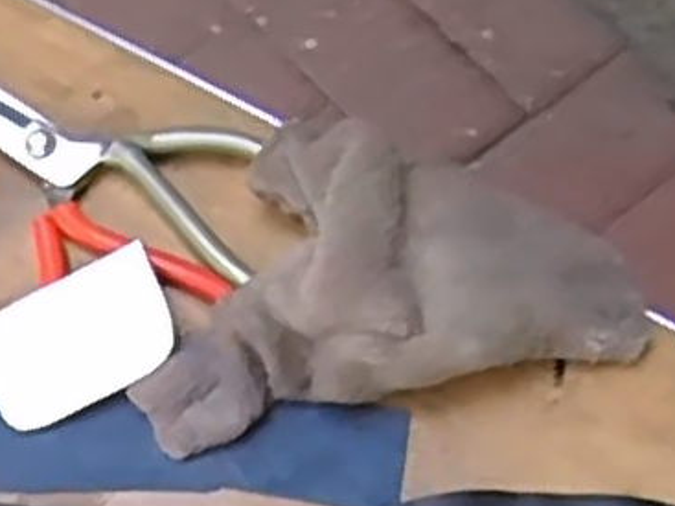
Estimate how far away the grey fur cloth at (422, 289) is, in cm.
46.6
